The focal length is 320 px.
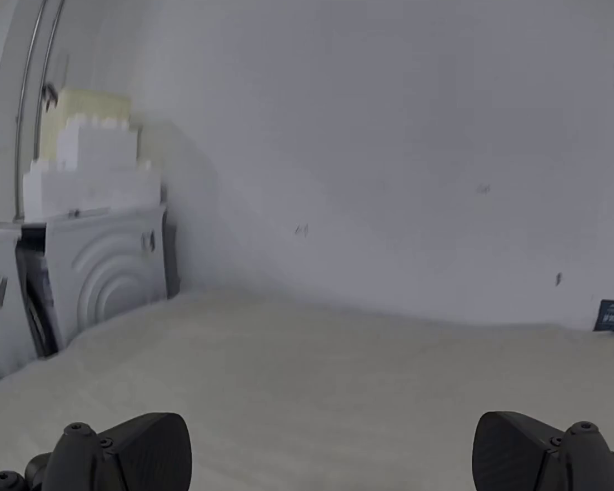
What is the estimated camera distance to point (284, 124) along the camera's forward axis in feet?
3.777

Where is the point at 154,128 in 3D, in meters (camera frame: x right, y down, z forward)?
(-0.748, -0.577, 1.375)

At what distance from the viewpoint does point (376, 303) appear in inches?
44.73

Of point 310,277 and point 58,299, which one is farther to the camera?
point 310,277

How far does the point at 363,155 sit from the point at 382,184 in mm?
123

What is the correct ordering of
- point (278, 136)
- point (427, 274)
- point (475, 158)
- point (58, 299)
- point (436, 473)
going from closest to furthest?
point (436, 473) < point (58, 299) < point (475, 158) < point (427, 274) < point (278, 136)

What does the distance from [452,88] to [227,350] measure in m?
1.086

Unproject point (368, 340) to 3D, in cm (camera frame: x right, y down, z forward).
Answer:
(17.0, 26.6, 84.5)

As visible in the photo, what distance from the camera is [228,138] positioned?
124.3cm

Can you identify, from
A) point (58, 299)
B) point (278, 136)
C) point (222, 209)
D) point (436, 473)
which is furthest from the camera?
point (222, 209)

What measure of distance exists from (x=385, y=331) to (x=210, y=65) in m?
1.290

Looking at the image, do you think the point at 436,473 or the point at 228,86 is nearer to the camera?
the point at 436,473

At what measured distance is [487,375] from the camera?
2.077ft

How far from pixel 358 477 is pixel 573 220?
107.2 cm

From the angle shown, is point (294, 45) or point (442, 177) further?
point (294, 45)

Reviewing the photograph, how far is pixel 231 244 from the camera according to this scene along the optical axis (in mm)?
1315

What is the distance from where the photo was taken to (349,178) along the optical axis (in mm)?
1102

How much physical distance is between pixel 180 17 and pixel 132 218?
1.033 meters

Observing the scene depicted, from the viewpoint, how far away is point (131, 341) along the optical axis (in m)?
0.774

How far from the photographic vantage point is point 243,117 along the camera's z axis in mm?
1206

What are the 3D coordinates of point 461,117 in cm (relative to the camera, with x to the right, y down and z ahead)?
(51.4, -44.7, 93.4)

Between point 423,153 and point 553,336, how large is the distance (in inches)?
30.37

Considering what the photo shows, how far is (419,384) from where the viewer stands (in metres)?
0.621
